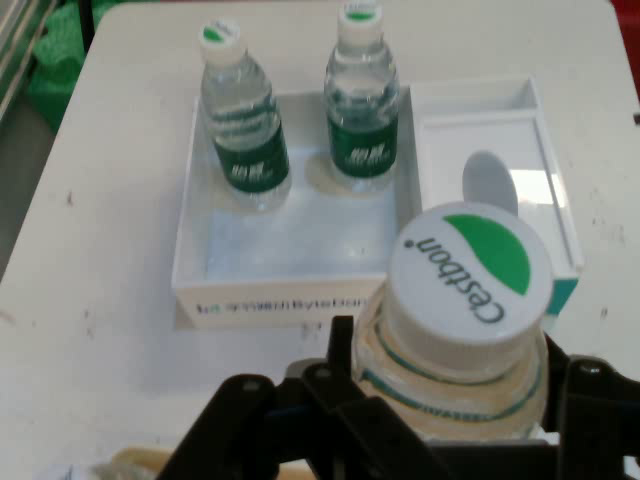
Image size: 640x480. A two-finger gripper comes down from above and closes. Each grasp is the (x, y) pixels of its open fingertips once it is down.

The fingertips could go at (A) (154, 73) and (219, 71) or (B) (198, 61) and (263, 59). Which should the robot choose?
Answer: B

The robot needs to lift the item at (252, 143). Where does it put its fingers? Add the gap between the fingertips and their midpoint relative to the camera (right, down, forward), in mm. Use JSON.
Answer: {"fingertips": [[184, 88], [270, 42]], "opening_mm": 75, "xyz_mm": [-68, -131, 454]}

